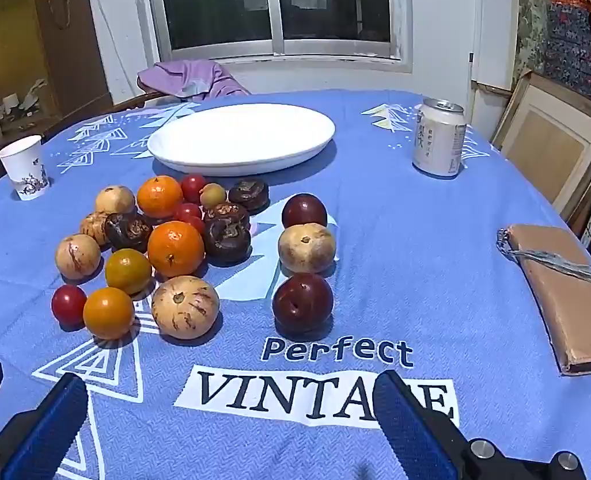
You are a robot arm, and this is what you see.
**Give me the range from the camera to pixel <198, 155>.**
~18.3 inches

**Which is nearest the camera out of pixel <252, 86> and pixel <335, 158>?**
pixel <335, 158>

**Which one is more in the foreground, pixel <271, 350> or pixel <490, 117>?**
pixel <271, 350>

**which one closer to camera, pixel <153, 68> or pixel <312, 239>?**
pixel <312, 239>

